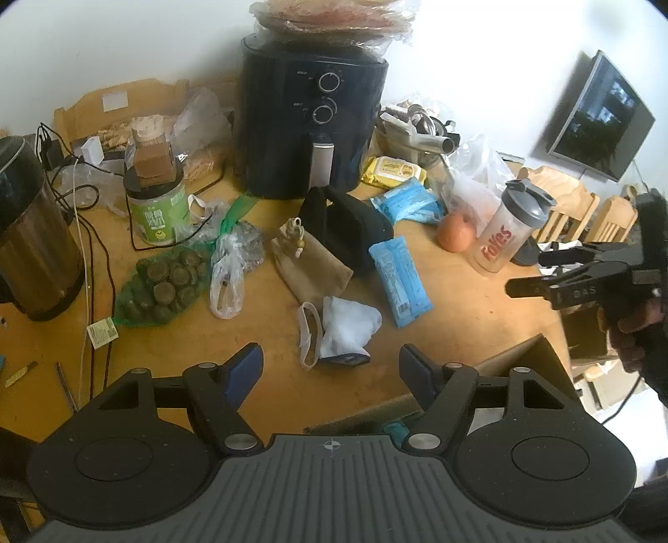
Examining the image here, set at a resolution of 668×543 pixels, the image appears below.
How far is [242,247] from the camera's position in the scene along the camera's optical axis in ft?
1.42

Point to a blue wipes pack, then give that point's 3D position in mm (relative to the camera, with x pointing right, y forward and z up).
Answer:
(399, 280), at (97, 438, -4)

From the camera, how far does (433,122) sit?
552 millimetres

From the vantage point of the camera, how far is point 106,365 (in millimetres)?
308

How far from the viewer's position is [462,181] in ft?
1.86

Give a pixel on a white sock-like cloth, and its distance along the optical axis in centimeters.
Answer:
(349, 330), 36.9 centimeters

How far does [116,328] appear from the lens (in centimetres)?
34.4

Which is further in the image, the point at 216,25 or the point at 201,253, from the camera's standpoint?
the point at 216,25

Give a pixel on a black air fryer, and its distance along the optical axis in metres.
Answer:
[311,125], 0.423 metres

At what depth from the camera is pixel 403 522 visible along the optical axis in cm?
3.7

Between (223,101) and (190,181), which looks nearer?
(190,181)

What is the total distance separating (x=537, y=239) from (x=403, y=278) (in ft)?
2.10

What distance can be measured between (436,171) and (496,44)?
0.56 metres

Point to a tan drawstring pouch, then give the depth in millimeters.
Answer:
[311,267], 415 millimeters

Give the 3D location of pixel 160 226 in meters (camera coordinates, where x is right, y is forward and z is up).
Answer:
(-0.254, 0.410, 0.076)

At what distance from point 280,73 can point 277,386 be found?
0.41 meters

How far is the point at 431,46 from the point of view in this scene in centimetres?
65.8

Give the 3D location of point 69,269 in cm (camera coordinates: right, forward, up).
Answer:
(-38.8, 33.7, 1.2)

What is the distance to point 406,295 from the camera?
0.44 m

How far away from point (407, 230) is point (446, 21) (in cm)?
64.2

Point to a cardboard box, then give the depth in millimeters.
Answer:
(522, 359), 279 millimeters

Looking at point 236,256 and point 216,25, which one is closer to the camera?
point 236,256

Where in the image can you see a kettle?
(29, 238)
